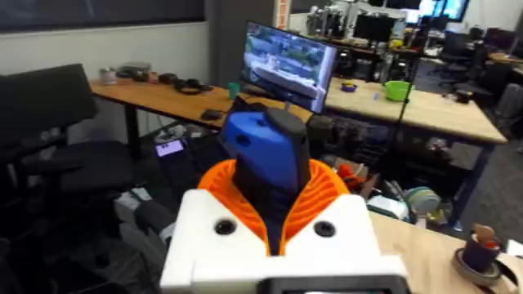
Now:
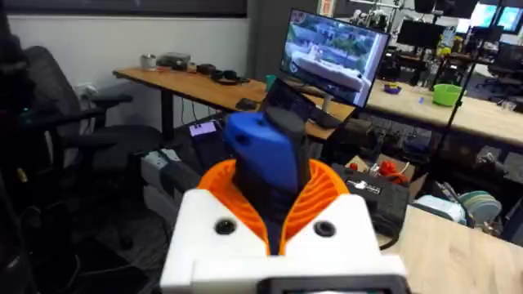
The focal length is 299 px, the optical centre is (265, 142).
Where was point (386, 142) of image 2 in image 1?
[347, 136]
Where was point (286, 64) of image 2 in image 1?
[246, 74]
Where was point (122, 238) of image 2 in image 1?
[99, 256]
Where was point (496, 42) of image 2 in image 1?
[443, 30]
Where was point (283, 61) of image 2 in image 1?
[244, 70]
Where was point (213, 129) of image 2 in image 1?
[180, 148]
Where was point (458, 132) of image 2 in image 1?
[408, 126]
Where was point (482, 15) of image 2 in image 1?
[430, 5]
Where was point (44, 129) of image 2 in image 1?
[7, 162]
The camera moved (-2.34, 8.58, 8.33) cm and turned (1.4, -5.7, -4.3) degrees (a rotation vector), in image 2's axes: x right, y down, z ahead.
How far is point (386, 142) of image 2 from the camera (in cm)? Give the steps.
Same point in image 1: (347, 136)
Lens distortion: small
With the camera's turn undone = (347, 136) rotated by (-1.4, 5.7, 4.3) degrees = (380, 151)
Parallax in y = 151 - 142 = 9 px, too small to triangulate
Depth ≈ 285.4 cm
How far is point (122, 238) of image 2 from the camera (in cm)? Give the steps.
Same point in image 1: (99, 256)
Lens distortion: small
With the camera's turn undone = (99, 256) rotated by (-1.4, 5.7, 4.3) degrees = (127, 247)
Parallax in y = 247 - 238 = 9 px, too small to triangulate
Depth ≈ 173.9 cm
